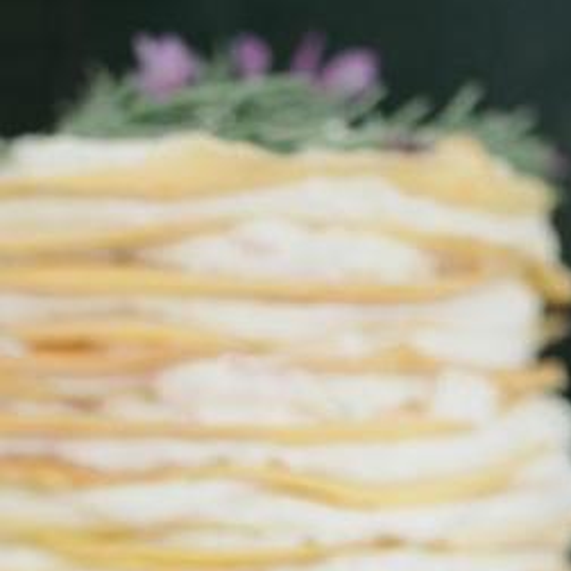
The scene depth at the rosemary sprig on cake near x=291, y=103 is 78.5 cm.
The distance between the lens and the spot at x=390, y=209 is 74.7 cm.
Relative to the camera, the spot at x=361, y=261 sits at a depth of 74.4 cm.
In this image, the depth of the spot at x=23, y=182 is roughly 73.5 cm.
In camera coordinates, the spot at x=162, y=506 has a depth of 73.5 cm.
